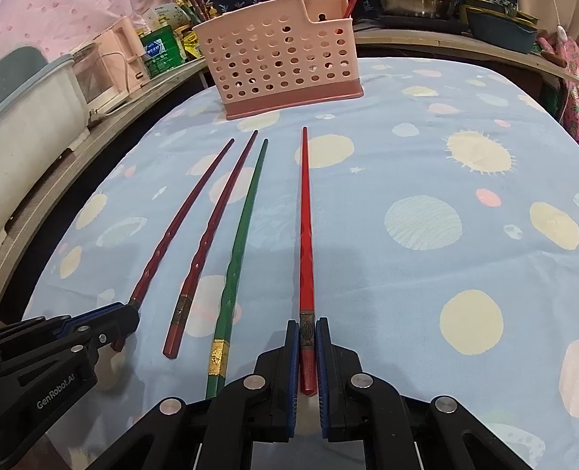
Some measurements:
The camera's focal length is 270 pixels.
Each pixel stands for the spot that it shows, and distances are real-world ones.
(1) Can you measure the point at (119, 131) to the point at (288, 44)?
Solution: About 32.6 centimetres.
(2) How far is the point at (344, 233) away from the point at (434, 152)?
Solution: About 11.4 centimetres.
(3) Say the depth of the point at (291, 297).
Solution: About 14.4 centimetres.
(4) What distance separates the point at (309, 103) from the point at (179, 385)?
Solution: About 32.0 centimetres.
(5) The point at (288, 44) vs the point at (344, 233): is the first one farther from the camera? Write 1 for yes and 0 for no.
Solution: 1
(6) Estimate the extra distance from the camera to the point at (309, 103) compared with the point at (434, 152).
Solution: About 11.5 centimetres.
